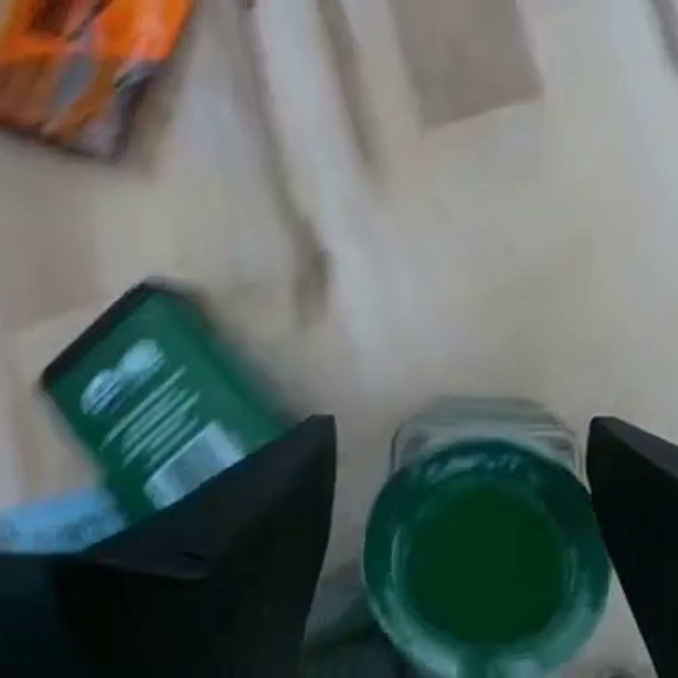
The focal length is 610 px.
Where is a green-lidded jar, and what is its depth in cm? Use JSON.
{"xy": [484, 552], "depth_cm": 10.1}
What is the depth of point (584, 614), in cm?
10.0
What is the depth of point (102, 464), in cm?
19.8
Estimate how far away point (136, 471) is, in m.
0.20
